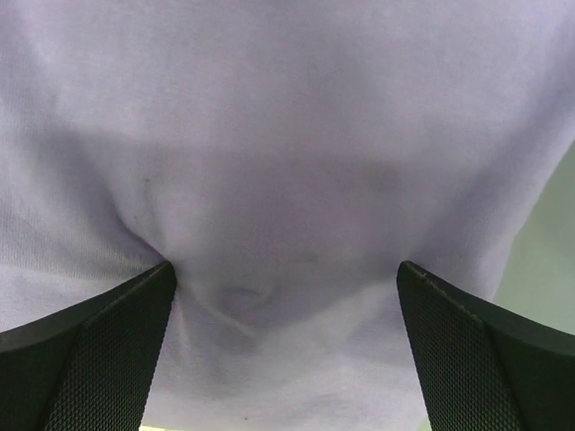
**Question:** In this picture, how far from the camera is point x=529, y=185?
**Answer:** Estimated at 0.141 metres.

**Question:** Can you tell if point x=393, y=392 is closer to the camera than point x=262, y=235? (Y/N)
**Answer:** N

**Question:** What's the depth to point x=16, y=77?
**Answer:** I'd say 0.114 metres.

**Question:** Of point x=132, y=353 and point x=402, y=281, which one is farther from the camera?
**Answer:** point x=402, y=281

**Question:** At what distance from the camera does point x=41, y=134 appear?
**Answer:** About 0.121 metres from the camera.

**Question:** Distance, point x=402, y=281 to point x=41, y=134?
**Answer:** Somewhere around 0.131 metres.

**Question:** From point x=393, y=392, how far is point x=262, y=235?
**Answer:** Around 0.106 metres, point to point.

